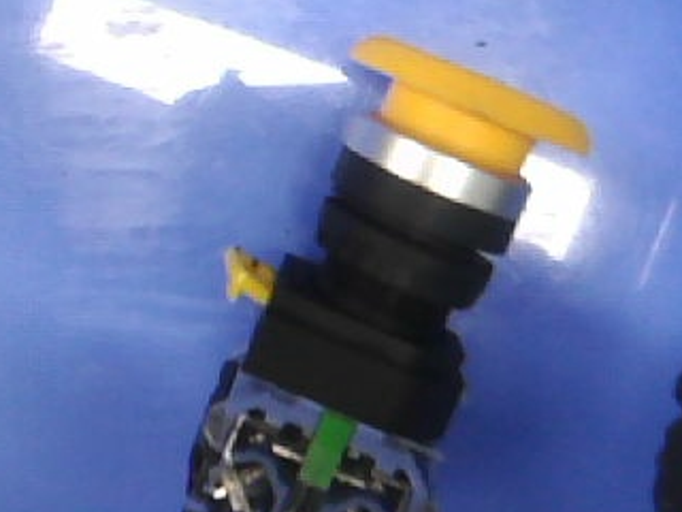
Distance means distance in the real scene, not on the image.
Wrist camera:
So how far is the spot at pixel (167, 222) from the spot at pixel (137, 129)?
1.7 cm
Tell me how far into the scene the spot at pixel (169, 101) sits, measured from the camera.
17.5 cm
How far does the spot at pixel (169, 101) sit from the spot at pixel (222, 280)?
3.2 cm
Looking at this photo, what's the depth of the spot at pixel (653, 195)?
17.9 cm
Please tell me the depth of the spot at pixel (459, 502) as seen from the camera.
18.5 cm
camera to the spot at pixel (137, 129) distance pls
17.6 cm
Checking: how far is the spot at pixel (222, 280) from my camera right now?
17.9 cm
Tell me the distance between the spot at pixel (653, 195) and the spot at pixel (516, 131).
4.5 cm
